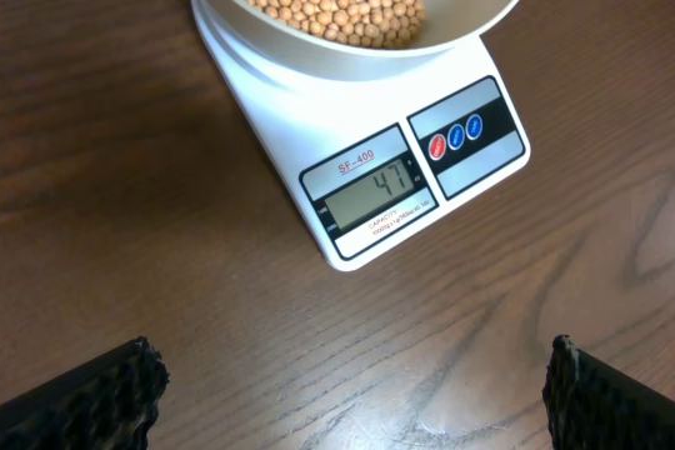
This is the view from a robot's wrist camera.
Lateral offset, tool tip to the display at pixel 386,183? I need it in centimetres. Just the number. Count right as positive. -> 1.7
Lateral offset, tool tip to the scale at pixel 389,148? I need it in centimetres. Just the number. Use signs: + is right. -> 1.8
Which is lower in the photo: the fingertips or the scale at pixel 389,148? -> the fingertips
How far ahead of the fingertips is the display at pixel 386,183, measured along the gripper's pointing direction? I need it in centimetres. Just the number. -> 14.8
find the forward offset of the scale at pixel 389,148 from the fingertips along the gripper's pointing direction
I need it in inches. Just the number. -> 6.2
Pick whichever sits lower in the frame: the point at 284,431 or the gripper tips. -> the point at 284,431
